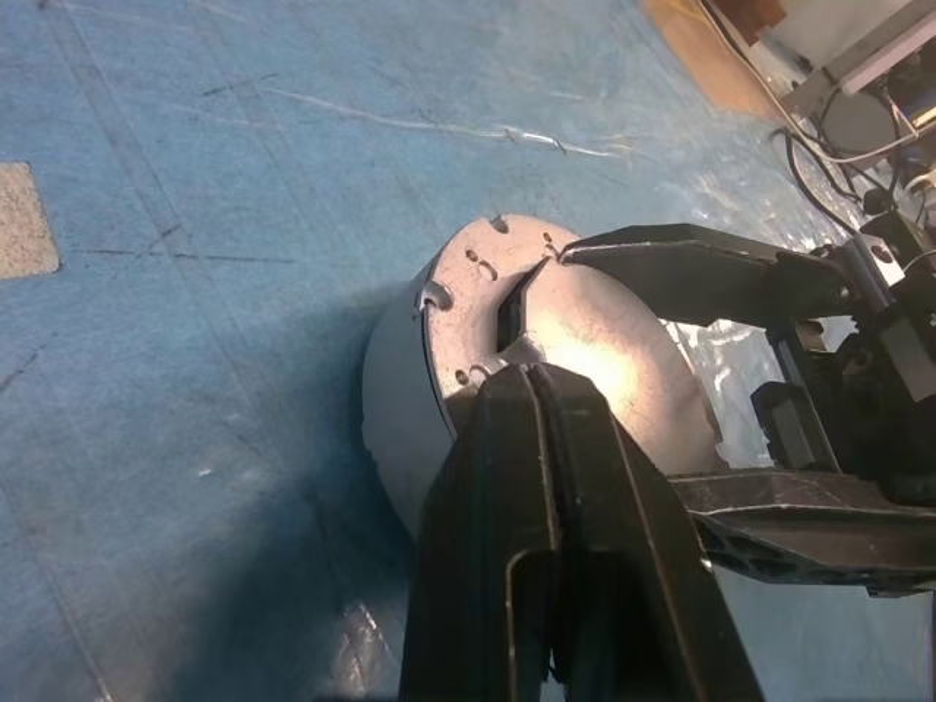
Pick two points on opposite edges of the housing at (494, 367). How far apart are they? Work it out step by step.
Real size ≈ 7.4 cm
Edge pixels: (361, 396), (667, 330)
Size in pixels = √((667 − 361)² + (396 − 330)²) = 313 px
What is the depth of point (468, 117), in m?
0.223
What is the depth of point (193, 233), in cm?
12.2
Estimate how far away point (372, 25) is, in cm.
21.0
